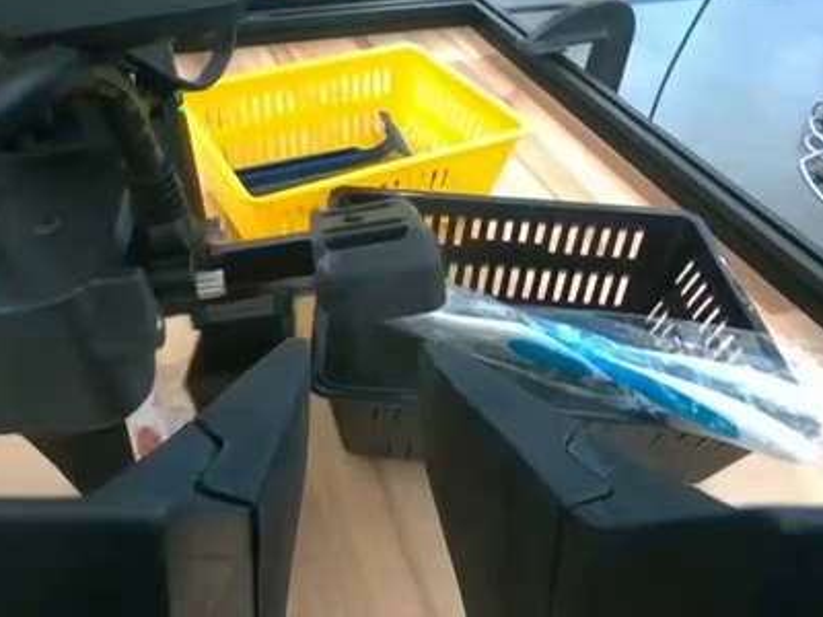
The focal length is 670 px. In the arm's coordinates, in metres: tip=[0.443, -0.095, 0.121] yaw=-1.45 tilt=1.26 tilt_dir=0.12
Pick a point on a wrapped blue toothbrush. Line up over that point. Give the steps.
Wrapped blue toothbrush: at (649, 371)
Going straight down, the gripper lands: below the image
Gap right in the image ≈ 0.094 m
Gap up in the image ≈ 0.063 m
Image right, in the arm's axes = (cos(yaw), sin(yaw)) = (cos(-1.45), sin(-1.45)) = (0.121, -0.993)
Image up, in the arm's axes = (-sin(yaw), cos(yaw)) = (0.993, 0.121)
Move = gap right × image right + gap up × image up = 0.094 × (0.121, -0.993) + 0.063 × (0.993, 0.121) = (0.074, -0.086) m
Goal = tip + move = (0.443, -0.095) + (0.074, -0.086) = (0.517, -0.181) m
Distance to move = √(0.074² + (-0.086)²) = 0.113 m
Lined up before moving (within 0.02 m)? 0.113 ≥ 0.02, so no
